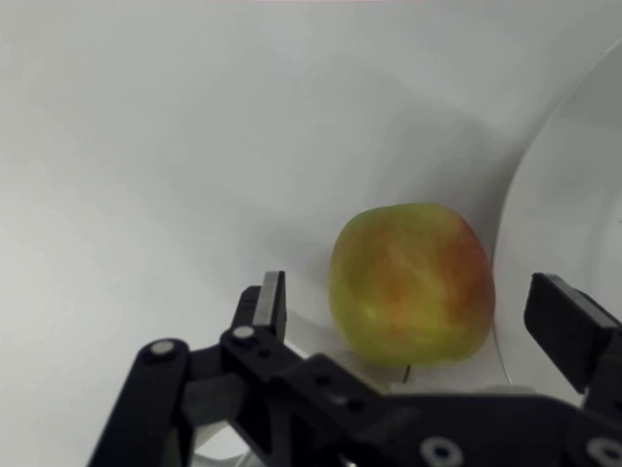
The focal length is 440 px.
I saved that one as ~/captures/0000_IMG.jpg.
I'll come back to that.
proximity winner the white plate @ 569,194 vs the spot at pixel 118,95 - the white plate @ 569,194
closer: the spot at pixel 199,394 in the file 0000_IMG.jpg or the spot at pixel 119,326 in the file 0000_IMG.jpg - the spot at pixel 199,394 in the file 0000_IMG.jpg
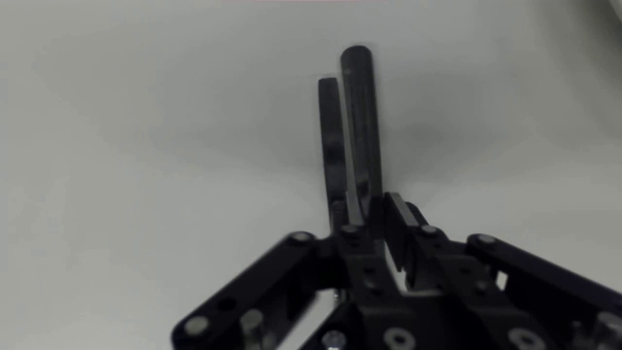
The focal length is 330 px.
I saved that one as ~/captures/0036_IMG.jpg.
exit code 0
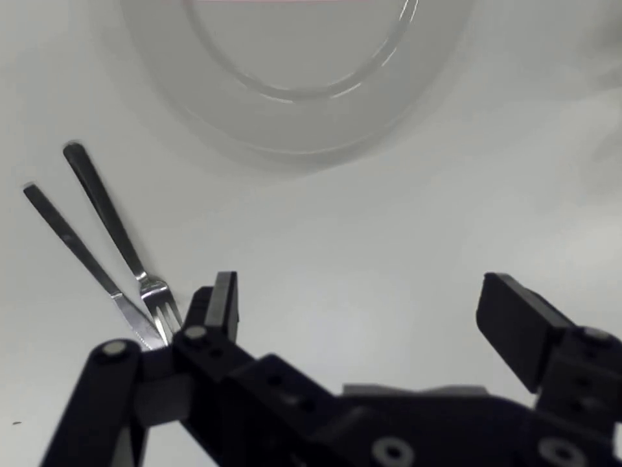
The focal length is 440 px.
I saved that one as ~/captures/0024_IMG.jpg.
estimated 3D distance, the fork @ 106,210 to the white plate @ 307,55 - 19.8cm
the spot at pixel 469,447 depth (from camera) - 7.9cm
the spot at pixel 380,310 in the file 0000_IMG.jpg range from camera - 16.8cm
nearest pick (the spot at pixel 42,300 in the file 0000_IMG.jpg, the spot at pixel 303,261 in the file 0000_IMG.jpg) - the spot at pixel 303,261 in the file 0000_IMG.jpg
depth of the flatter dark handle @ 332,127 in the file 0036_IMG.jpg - 17.1cm
